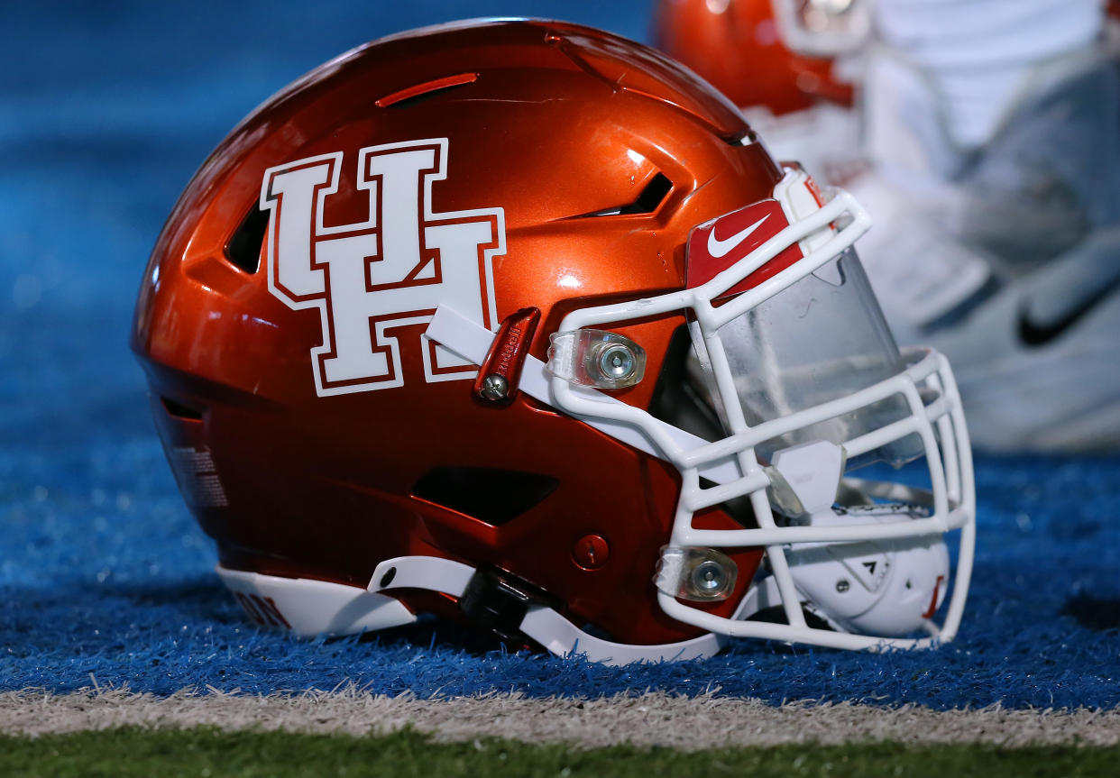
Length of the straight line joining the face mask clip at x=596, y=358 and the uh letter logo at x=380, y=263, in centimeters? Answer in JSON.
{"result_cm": 10}
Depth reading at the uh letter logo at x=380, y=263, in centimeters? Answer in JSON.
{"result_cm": 78}
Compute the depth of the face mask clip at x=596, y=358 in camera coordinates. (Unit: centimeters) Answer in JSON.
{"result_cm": 77}
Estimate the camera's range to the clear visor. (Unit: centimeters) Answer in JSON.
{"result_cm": 81}
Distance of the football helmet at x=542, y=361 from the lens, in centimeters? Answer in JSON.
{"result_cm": 77}
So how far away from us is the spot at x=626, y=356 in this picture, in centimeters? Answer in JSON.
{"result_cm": 77}
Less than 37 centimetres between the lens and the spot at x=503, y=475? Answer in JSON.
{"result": false}
